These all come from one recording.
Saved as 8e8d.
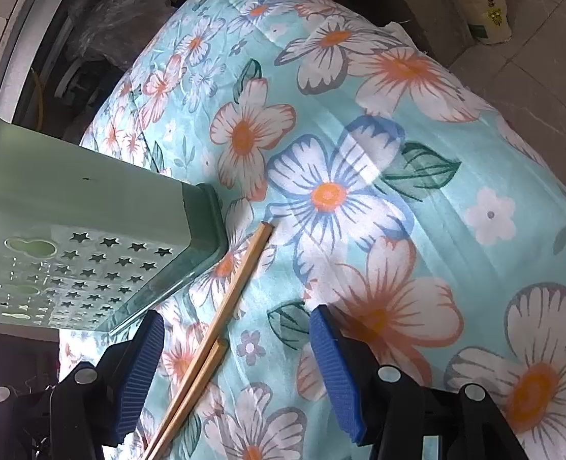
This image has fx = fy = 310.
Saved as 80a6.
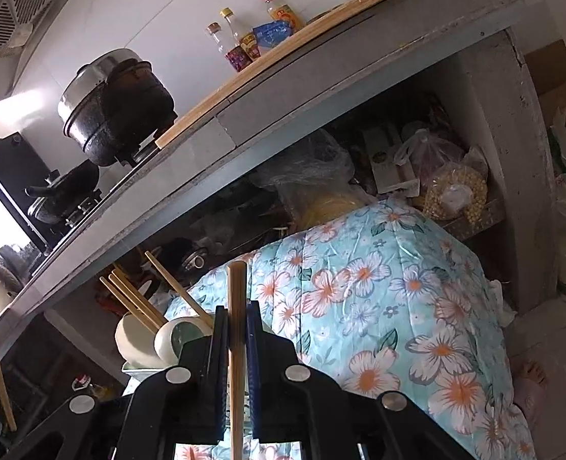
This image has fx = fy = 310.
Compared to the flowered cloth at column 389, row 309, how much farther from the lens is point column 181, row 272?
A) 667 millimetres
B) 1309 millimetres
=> A
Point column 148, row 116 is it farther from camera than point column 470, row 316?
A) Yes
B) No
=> A
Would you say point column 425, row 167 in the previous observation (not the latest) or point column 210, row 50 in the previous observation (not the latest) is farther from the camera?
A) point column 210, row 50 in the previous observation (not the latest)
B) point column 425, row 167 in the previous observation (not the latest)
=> A
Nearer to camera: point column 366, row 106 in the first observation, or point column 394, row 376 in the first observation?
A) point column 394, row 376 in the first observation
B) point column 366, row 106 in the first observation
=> A
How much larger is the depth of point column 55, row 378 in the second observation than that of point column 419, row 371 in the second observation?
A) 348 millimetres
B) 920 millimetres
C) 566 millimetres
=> B
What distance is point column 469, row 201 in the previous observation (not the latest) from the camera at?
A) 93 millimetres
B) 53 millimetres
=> A
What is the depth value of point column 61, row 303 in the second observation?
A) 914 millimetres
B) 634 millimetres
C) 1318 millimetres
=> A
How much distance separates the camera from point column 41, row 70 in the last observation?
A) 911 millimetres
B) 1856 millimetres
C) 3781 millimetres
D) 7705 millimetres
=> A
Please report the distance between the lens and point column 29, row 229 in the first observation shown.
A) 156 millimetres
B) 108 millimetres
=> B
